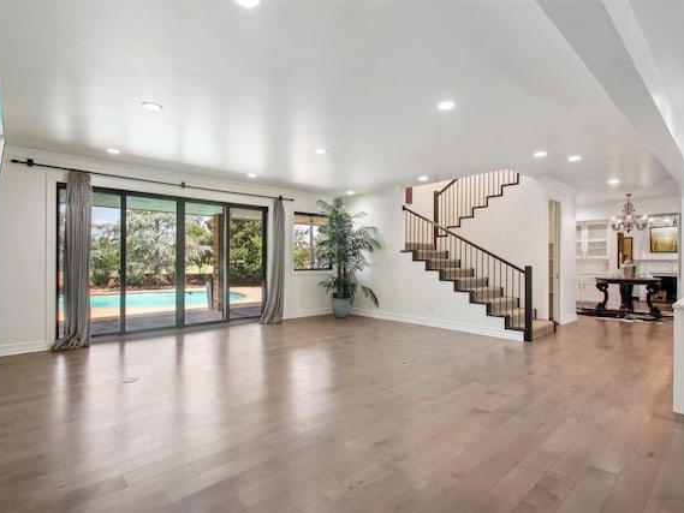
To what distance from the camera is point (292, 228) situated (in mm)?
7896

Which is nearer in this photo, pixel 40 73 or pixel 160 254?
pixel 40 73

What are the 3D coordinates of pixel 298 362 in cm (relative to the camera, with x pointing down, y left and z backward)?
(127, 52, -454)

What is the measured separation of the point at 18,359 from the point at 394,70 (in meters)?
5.34

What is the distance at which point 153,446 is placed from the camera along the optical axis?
250cm

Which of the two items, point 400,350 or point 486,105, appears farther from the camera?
point 400,350

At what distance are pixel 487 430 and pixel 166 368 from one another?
3359 mm

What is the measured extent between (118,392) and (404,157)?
4.41 meters

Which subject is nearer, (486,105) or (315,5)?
(315,5)

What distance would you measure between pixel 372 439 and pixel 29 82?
152 inches

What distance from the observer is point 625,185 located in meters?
7.33

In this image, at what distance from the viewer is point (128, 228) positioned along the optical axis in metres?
5.84

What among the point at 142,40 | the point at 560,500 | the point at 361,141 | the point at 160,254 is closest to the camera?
the point at 560,500

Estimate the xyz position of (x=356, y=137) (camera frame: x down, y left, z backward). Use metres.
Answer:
(-1.40, -0.17, -4.45)

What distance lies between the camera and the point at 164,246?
6.16m

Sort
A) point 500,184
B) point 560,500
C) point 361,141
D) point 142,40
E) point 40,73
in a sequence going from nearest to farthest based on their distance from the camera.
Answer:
1. point 560,500
2. point 142,40
3. point 40,73
4. point 361,141
5. point 500,184

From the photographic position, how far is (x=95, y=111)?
3.62 m

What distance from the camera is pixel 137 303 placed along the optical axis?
19.5 feet

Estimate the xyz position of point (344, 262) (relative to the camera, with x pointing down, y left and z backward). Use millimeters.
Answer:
(123, -45, -7854)

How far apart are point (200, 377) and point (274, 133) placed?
277cm

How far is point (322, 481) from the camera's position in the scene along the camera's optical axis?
2129 mm

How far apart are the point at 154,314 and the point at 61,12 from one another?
487 centimetres

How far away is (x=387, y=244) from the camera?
793 centimetres
